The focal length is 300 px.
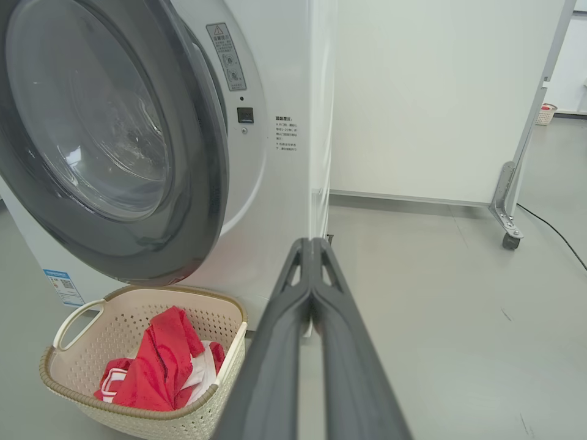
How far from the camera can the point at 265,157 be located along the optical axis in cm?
40.2

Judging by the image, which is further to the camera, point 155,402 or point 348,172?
point 348,172

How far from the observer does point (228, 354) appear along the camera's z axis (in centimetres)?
41.0

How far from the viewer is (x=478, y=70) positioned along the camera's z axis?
2.572ft

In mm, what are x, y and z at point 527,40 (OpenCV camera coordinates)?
(588, -451, 723)

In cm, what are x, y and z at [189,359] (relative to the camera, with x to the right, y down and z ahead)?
(-16.1, 21.6, 46.4)

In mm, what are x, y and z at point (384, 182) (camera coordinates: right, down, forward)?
(306, -128, 1023)

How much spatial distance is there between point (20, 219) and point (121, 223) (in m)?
0.271

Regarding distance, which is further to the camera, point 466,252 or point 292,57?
point 466,252

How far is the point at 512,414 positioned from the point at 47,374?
0.713 meters

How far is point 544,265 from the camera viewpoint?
81.5 cm

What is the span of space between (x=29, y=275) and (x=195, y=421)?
721 millimetres

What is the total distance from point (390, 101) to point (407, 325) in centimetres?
61.9

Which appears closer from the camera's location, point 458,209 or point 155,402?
point 155,402

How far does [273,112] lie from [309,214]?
14.9cm

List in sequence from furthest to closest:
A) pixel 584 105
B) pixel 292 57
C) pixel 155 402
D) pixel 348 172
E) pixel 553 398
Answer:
pixel 584 105
pixel 348 172
pixel 553 398
pixel 155 402
pixel 292 57

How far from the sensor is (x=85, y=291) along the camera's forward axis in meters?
0.620

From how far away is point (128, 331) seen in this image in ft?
1.844

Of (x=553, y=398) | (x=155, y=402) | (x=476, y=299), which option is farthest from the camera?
(x=476, y=299)

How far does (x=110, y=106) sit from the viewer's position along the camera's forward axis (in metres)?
0.452

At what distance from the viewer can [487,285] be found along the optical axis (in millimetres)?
756

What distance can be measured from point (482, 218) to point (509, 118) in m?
0.348

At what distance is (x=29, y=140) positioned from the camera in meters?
0.458
